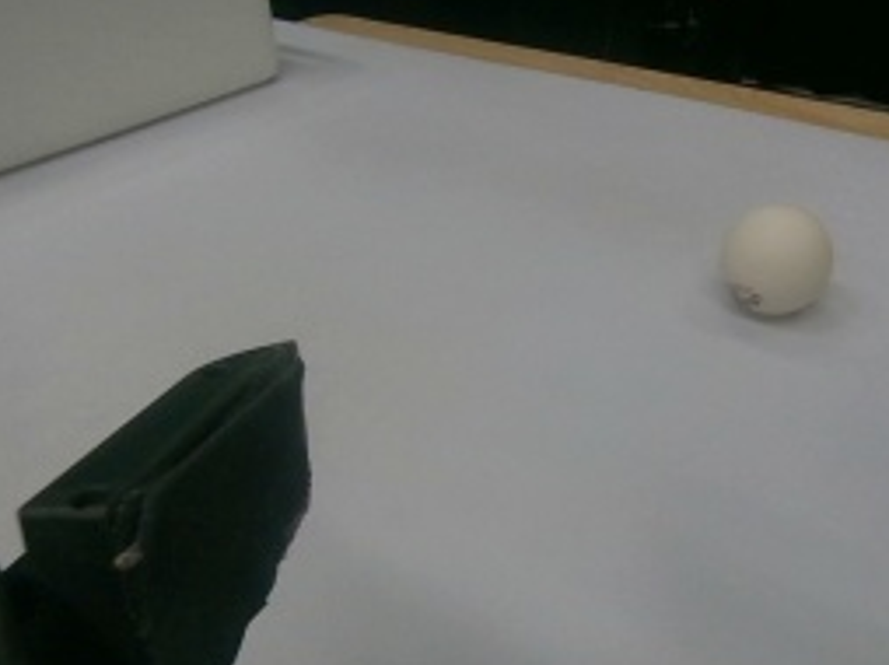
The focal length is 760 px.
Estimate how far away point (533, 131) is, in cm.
44.0
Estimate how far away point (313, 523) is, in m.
0.212
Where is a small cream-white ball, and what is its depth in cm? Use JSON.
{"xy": [778, 246], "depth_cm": 26.4}
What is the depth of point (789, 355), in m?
0.268
